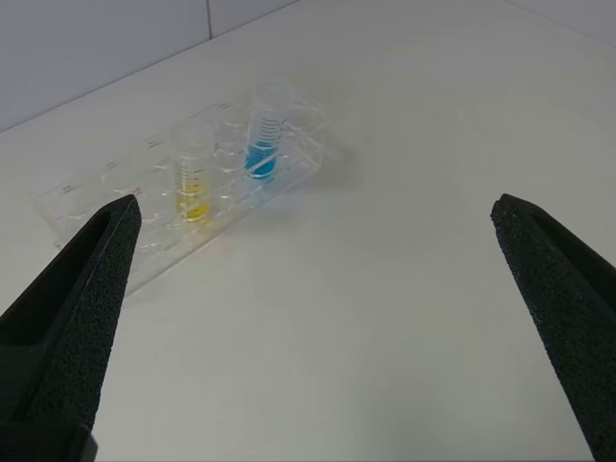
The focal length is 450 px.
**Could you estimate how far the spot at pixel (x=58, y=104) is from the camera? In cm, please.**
Approximately 47.9 cm.

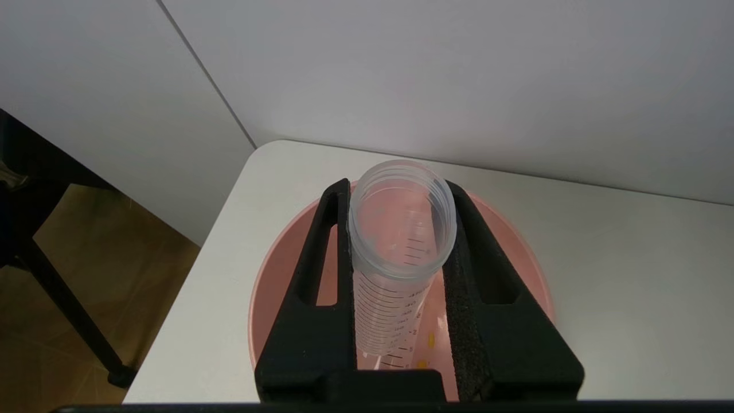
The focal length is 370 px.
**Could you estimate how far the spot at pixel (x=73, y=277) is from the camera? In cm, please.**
Approximately 128.9 cm.

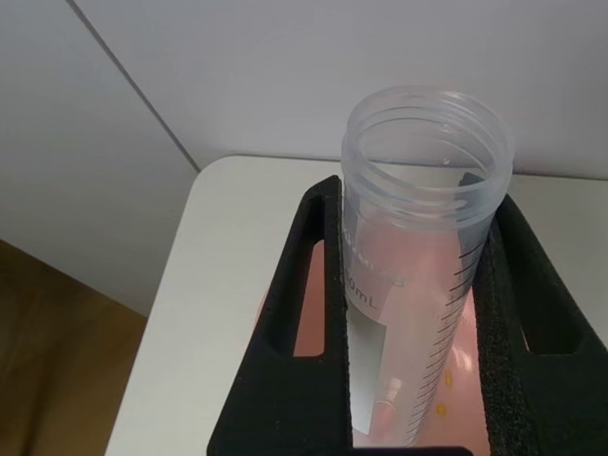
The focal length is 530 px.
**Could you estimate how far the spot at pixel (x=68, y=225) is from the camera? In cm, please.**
Approximately 65.0 cm.

